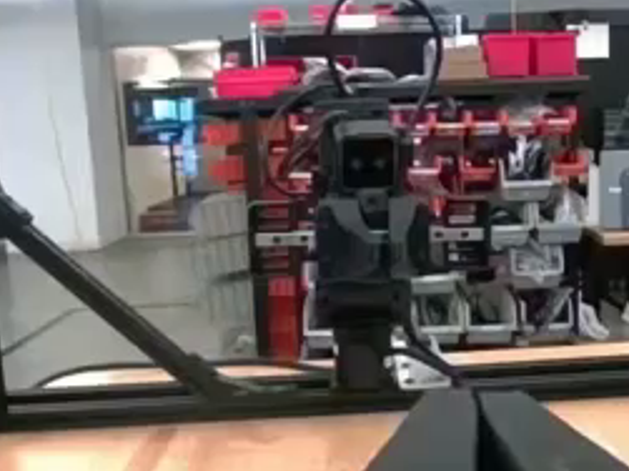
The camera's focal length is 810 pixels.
farther one between the spot at pixel <617, 191> and the spot at pixel <33, 48>: the spot at pixel <33, 48>
depth reading for the spot at pixel <244, 399>: 0.8 m
distance between the spot at pixel <507, 116> and the spot at pixel <159, 96>: 3.1 m
range to the spot at pixel <507, 116>: 2.1 m
